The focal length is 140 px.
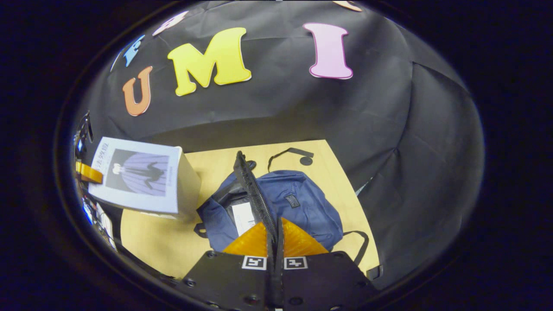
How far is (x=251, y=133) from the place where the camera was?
2.045ft

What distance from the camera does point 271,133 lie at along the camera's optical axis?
0.633m

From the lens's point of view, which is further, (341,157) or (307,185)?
(341,157)

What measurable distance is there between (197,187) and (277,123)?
44.8 cm

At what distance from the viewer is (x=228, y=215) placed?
423 mm

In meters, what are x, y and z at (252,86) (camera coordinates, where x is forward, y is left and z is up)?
(0.447, 0.077, 0.348)

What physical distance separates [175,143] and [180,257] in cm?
64.7

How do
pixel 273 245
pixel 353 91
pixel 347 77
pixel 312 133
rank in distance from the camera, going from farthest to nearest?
pixel 312 133
pixel 353 91
pixel 347 77
pixel 273 245

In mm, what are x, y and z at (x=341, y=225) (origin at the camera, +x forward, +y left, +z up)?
(323, -182, -171)

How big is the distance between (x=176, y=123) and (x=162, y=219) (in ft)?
1.679

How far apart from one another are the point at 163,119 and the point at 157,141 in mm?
171

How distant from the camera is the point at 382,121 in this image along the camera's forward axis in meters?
0.487

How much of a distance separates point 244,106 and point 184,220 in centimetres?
54.7

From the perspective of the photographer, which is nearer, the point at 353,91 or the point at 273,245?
the point at 273,245

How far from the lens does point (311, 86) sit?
0.433 m

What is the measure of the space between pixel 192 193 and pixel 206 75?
52.4cm

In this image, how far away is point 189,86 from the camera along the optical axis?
425 mm

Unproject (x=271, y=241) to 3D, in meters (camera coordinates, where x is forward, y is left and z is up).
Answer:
(0.097, 0.001, -0.063)

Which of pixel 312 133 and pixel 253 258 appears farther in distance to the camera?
pixel 312 133

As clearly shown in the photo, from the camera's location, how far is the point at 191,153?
710 mm

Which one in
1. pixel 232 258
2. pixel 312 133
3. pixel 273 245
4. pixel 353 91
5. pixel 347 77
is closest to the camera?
pixel 232 258

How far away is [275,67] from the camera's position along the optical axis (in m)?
0.382

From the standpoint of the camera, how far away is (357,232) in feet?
1.133
